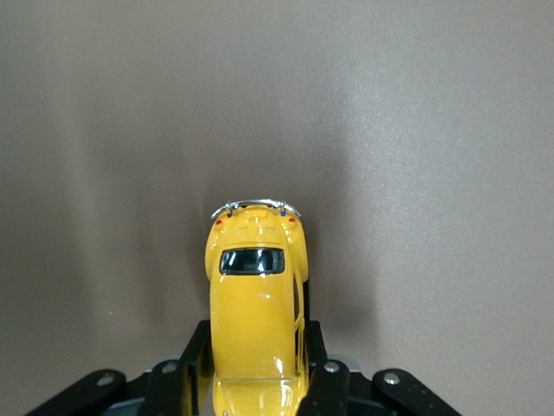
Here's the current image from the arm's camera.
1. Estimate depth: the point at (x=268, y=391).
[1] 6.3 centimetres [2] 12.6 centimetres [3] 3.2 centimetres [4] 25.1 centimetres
[2] 12.6 centimetres
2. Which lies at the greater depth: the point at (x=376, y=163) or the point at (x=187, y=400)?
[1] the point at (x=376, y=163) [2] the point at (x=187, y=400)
[1] the point at (x=376, y=163)
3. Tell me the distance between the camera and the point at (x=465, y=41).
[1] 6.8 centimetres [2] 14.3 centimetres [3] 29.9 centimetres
[2] 14.3 centimetres
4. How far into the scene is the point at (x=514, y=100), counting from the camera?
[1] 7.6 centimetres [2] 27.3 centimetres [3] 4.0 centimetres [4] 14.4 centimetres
[4] 14.4 centimetres
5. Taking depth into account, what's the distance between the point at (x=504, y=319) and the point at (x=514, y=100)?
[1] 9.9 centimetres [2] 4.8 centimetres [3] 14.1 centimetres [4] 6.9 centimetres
[1] 9.9 centimetres
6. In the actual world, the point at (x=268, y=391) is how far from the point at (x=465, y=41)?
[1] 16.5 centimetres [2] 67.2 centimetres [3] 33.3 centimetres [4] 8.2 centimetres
[1] 16.5 centimetres
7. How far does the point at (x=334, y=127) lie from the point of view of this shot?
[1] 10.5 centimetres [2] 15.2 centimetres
[2] 15.2 centimetres
